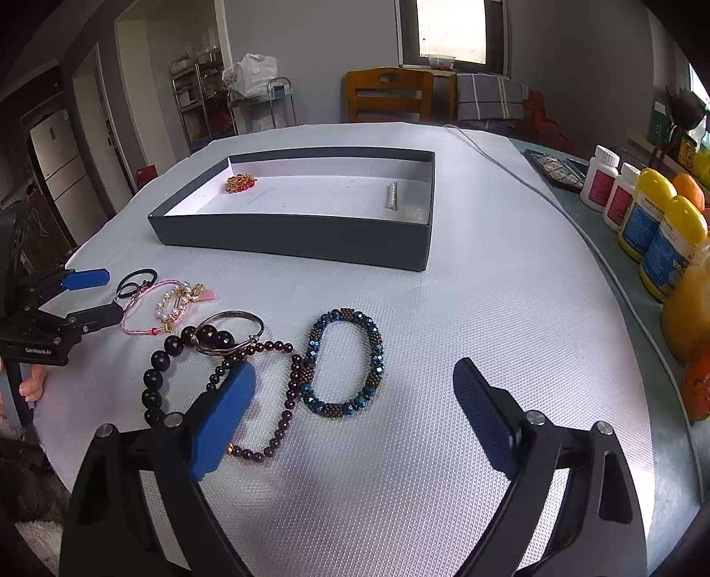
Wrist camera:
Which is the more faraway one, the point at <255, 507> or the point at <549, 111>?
The point at <549, 111> is more distant.
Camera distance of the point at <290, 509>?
I'd say 9.6 cm.
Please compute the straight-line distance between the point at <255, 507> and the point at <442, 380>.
12.0 cm or so.
